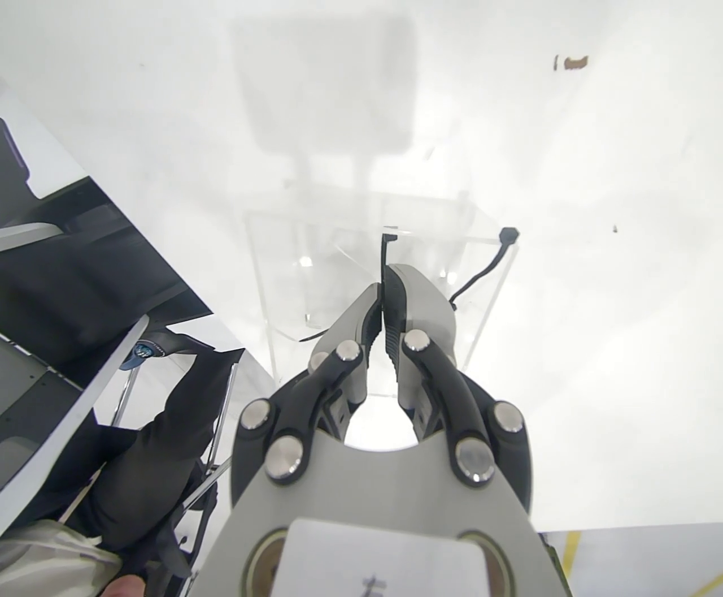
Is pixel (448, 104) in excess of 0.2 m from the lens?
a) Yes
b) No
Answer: b
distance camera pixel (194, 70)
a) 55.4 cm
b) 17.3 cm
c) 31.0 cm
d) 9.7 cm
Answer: d
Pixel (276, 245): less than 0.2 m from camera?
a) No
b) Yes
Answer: b
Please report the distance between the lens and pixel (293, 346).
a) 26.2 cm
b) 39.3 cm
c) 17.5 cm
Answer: c
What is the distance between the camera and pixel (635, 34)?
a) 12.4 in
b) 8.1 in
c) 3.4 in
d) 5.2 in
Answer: c
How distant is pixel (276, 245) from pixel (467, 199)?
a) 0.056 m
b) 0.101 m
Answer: b
